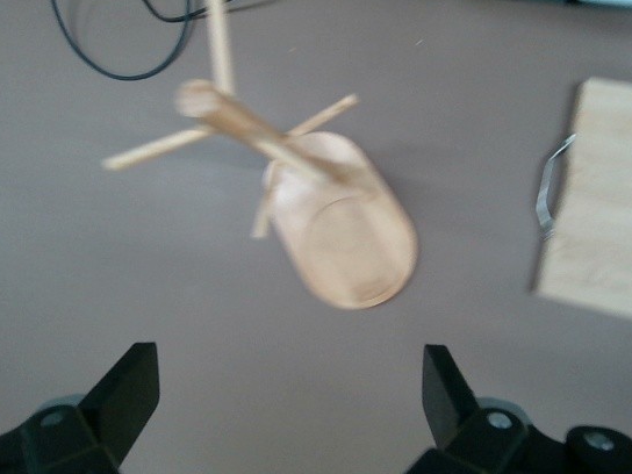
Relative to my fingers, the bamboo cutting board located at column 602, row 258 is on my right.
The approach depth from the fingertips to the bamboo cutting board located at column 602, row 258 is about 30 cm.
